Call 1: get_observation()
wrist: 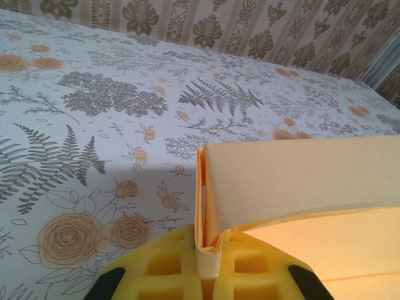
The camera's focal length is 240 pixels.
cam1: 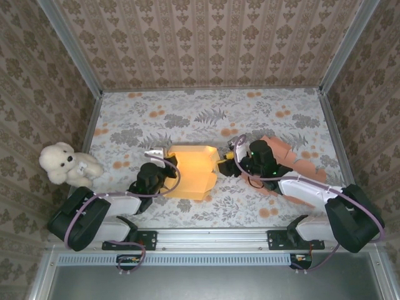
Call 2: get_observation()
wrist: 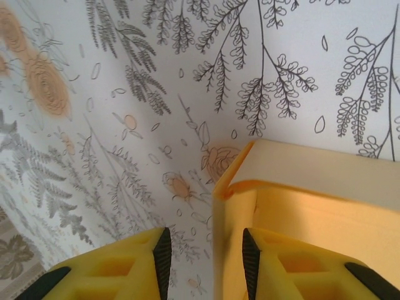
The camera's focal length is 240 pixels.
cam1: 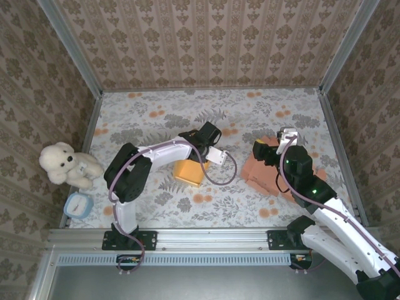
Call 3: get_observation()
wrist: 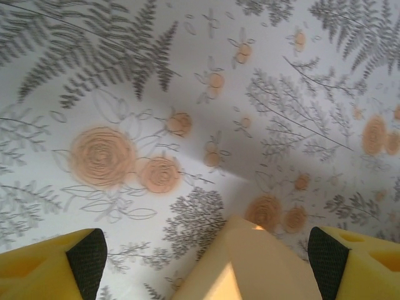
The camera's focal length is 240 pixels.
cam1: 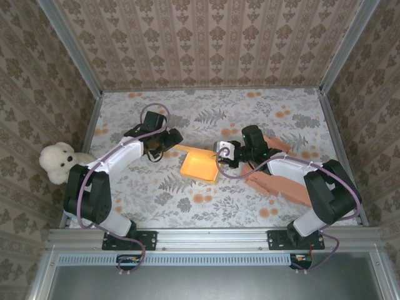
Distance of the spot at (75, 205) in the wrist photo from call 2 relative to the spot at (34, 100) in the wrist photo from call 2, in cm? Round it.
10 cm
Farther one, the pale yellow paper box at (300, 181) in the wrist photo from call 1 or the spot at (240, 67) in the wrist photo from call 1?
The spot at (240, 67) in the wrist photo from call 1
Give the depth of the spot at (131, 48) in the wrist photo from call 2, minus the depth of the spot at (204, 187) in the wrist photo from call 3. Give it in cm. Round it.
-7 cm
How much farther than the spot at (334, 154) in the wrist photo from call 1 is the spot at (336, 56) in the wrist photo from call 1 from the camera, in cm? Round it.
59 cm
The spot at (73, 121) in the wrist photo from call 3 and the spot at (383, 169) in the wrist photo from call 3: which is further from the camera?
The spot at (383, 169) in the wrist photo from call 3
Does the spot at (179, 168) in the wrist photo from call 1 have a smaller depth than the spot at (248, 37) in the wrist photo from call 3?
No
